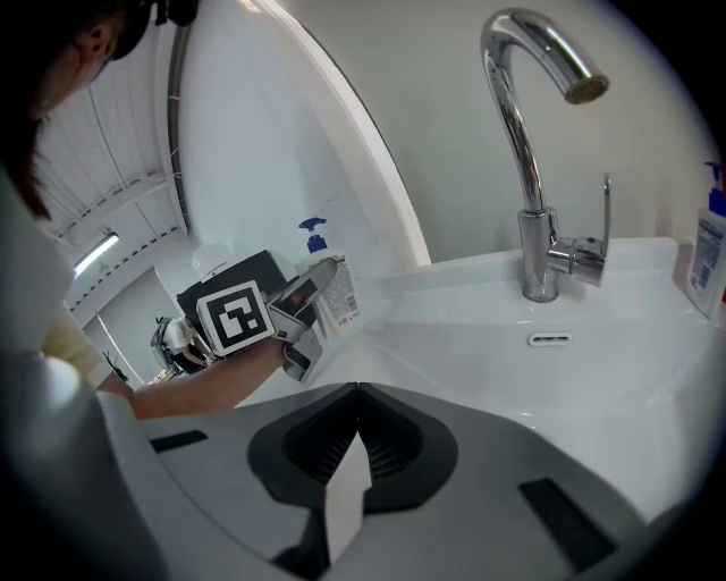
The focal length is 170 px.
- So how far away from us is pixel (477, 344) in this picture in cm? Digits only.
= 18.4
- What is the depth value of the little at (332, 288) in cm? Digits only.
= 27.1
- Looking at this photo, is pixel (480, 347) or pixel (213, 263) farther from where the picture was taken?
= pixel (213, 263)
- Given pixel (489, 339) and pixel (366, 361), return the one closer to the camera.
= pixel (489, 339)
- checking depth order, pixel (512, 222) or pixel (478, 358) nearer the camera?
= pixel (478, 358)
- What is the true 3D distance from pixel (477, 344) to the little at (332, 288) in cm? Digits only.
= 21.9
